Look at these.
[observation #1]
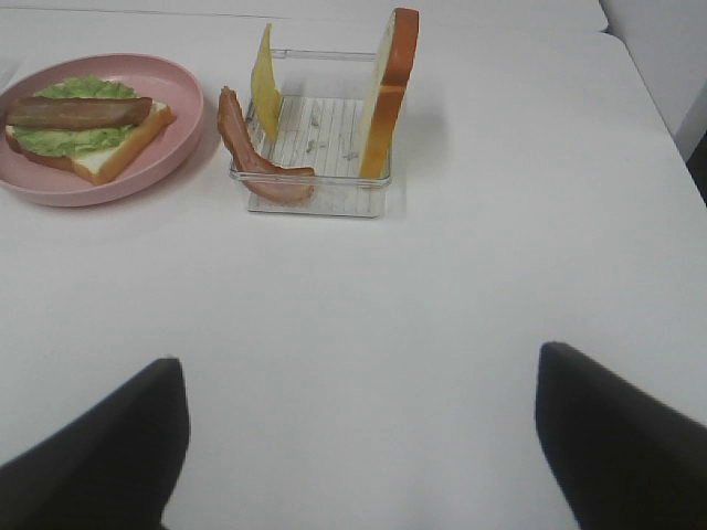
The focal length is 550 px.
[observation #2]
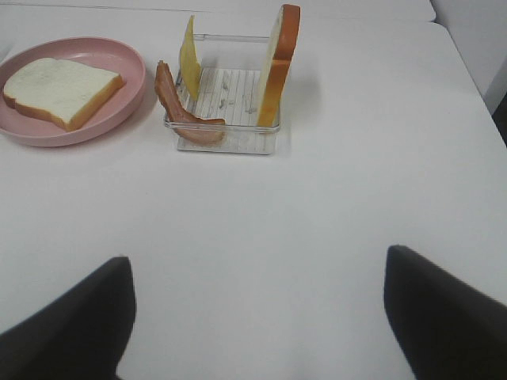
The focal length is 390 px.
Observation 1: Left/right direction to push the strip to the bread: right.
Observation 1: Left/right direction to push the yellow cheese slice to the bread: right.
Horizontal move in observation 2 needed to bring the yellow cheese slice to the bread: left.
